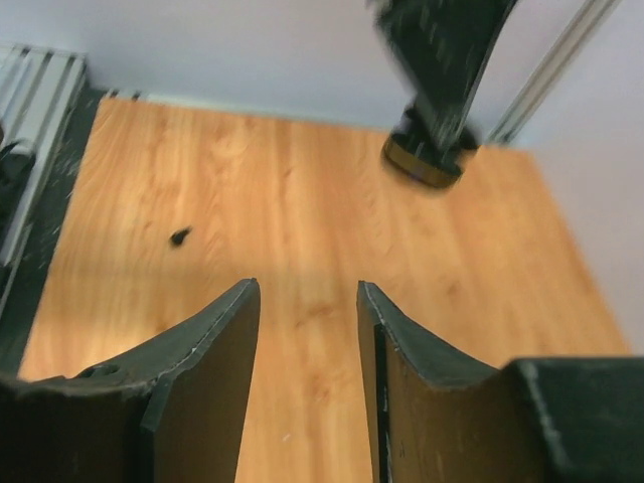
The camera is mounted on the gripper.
Between the spot at (212,22) and the spot at (226,225), which is further from where the shot was taken?
Answer: the spot at (212,22)
Please compare the spot at (584,108) and the spot at (200,283) and say which is nearer to the camera.
Answer: the spot at (200,283)
camera to the spot at (159,109) distance pls
A rough figure will do.
Answer: 61 centimetres
please estimate depth for the spot at (630,228)
A rough figure will do.
Answer: 58 centimetres
From the camera, how far is the spot at (122,142)? A rough figure will do.
Answer: 56 centimetres
Find the distance between the spot at (212,22) and the spot at (584,108). A rough figure will do.
Answer: 58 centimetres
How distant is the spot at (200,283) from the spot at (159,109)? A rough figure will do.
Answer: 29 centimetres
I need the actual distance from the spot at (122,142) to the spot at (630,228), not the on-screen one. A rough figure will do.
Answer: 69 centimetres
